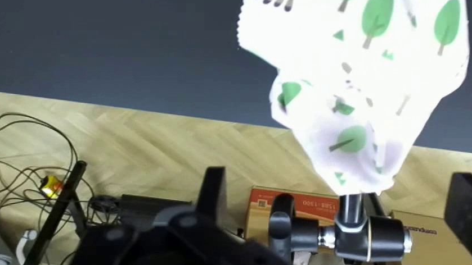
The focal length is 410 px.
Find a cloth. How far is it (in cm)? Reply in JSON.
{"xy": [351, 19], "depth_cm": 16.0}
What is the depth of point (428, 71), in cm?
16.9
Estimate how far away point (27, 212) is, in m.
2.350
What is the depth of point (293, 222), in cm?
35.7
